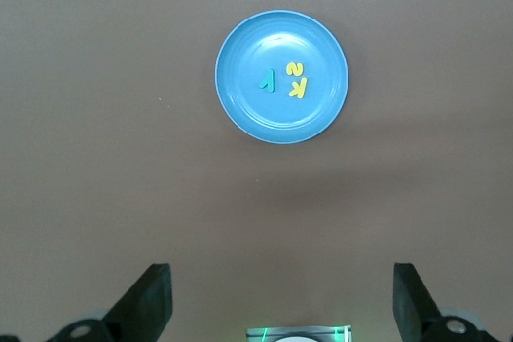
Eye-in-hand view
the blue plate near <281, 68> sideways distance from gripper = Left: 1.2 inches
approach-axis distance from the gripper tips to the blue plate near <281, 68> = 16.6 inches
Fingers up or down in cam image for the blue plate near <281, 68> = Up
